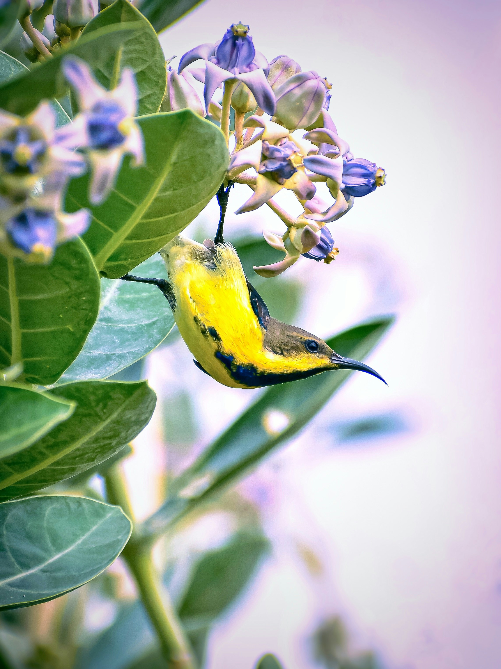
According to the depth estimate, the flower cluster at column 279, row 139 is 8.6 inches from the camera.
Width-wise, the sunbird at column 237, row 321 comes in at 1.2 inches.
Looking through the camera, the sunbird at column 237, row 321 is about 10.0 inches away.
